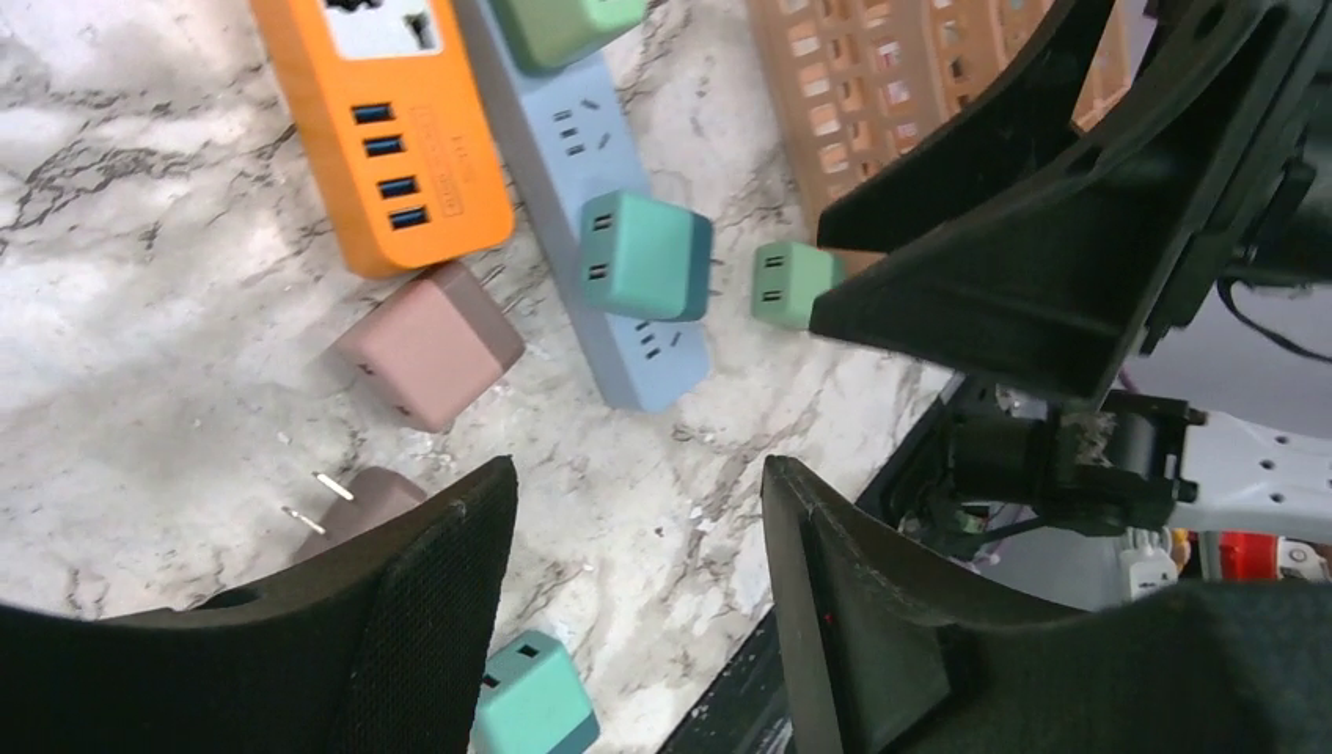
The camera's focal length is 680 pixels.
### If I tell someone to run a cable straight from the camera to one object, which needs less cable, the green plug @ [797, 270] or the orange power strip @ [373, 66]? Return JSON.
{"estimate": "the orange power strip"}

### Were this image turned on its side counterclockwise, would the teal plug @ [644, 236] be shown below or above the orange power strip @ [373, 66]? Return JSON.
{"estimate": "above"}

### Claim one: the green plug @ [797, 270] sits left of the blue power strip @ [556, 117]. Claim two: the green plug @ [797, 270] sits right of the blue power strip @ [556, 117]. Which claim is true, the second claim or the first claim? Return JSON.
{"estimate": "the second claim"}

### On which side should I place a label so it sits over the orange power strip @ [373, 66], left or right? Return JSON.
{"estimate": "left"}

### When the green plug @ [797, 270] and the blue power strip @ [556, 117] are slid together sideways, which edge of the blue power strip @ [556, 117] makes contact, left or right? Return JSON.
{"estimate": "right"}

